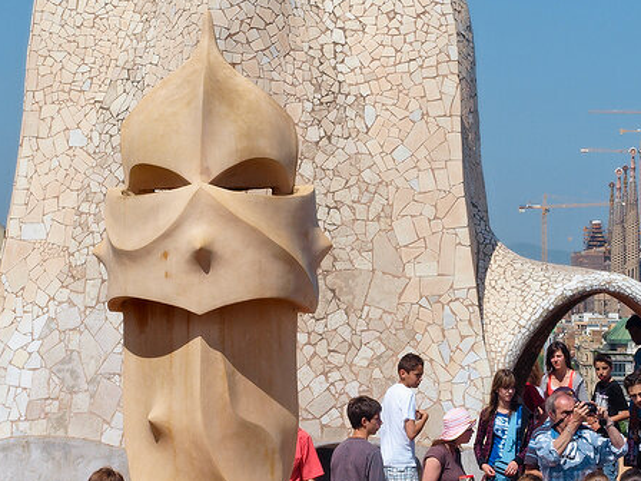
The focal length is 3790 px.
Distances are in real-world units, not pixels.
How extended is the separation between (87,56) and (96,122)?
2.07 feet

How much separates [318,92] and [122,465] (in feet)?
10.6

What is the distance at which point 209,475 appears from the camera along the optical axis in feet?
36.3

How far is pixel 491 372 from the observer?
27408 mm

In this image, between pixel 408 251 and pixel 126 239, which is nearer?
pixel 126 239

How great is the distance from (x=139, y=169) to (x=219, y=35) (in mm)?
15931

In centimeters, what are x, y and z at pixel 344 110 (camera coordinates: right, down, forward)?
(18, -96, 2817)

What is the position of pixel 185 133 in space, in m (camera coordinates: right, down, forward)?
(-0.39, -0.31, 11.08)

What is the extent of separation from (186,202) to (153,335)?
46cm

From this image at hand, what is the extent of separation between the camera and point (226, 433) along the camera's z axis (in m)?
11.0

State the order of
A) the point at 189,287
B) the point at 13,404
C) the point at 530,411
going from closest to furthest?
the point at 189,287 → the point at 530,411 → the point at 13,404

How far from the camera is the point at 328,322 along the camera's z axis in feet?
90.0

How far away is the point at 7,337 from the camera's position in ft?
91.6

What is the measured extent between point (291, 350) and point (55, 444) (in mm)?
15763

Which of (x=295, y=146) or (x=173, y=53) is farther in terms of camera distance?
(x=173, y=53)

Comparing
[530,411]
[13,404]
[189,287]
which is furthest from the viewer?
[13,404]

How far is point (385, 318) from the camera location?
27.6 meters

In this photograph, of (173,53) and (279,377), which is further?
(173,53)

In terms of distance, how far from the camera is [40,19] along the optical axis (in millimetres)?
29174

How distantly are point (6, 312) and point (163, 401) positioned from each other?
1714 centimetres

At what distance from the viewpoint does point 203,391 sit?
1099cm

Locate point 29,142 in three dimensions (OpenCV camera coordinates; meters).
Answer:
(-2.20, -0.74, 28.69)

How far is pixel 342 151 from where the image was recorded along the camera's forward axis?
91.9 ft
